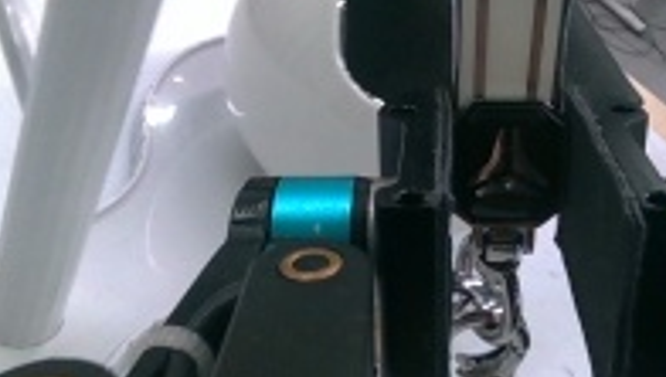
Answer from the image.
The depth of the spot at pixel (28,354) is 8 inches.
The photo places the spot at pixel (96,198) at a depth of 7 inches.
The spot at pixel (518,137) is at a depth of 4 inches.
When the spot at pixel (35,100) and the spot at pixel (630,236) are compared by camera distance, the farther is the spot at pixel (35,100).
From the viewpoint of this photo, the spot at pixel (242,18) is 10 inches away.
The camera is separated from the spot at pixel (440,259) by 3 inches.
